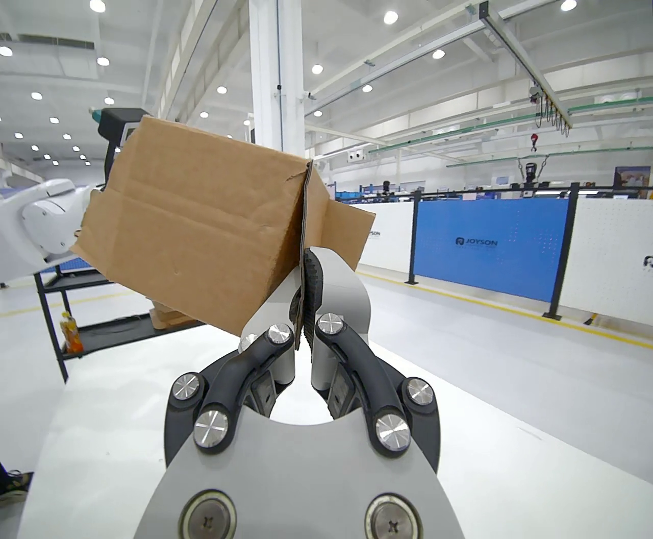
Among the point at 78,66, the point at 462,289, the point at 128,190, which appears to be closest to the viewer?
the point at 128,190

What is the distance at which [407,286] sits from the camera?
3.02m

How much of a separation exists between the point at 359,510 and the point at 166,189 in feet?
0.44

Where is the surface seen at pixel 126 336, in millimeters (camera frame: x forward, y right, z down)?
(1295, -928, 336)

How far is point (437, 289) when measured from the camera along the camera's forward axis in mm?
2846

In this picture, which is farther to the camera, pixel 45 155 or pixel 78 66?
pixel 45 155

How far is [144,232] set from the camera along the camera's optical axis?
4.71 inches

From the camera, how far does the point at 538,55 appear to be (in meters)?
3.14

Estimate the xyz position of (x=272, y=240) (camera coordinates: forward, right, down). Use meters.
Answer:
(0.109, -0.016, -0.013)

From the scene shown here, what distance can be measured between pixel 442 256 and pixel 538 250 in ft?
3.04

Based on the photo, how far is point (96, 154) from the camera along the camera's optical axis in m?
5.59

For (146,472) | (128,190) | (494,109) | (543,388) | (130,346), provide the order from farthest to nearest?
(494,109) > (543,388) > (130,346) > (146,472) > (128,190)

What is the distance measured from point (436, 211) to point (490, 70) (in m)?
3.21

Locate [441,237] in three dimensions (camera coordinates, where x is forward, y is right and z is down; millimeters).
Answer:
(2824, 1573, -382)

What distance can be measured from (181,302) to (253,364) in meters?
0.06

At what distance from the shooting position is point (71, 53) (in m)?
3.33

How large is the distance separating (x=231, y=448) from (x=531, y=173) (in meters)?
5.59

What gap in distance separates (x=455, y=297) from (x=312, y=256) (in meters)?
2.99

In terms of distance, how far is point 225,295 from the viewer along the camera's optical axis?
0.386 feet

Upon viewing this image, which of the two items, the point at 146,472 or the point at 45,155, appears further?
the point at 45,155

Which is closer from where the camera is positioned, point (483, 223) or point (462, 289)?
point (483, 223)

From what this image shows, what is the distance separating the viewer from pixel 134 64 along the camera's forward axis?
3953 mm

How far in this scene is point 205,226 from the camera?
11.4cm
